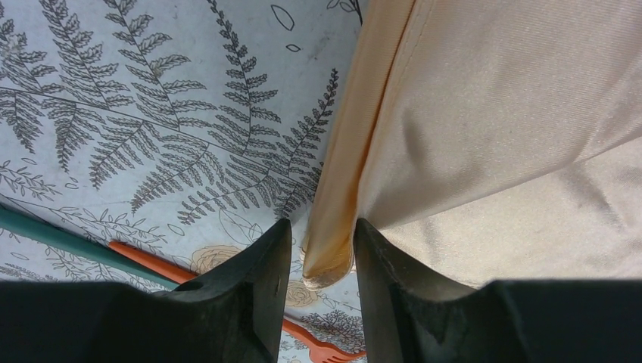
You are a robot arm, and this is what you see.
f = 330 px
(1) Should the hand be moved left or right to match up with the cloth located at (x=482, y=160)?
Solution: right
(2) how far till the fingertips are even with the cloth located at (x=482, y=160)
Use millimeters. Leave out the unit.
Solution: 7
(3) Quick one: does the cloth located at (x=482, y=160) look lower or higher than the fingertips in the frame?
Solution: higher
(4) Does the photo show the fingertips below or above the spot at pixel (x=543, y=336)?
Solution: above
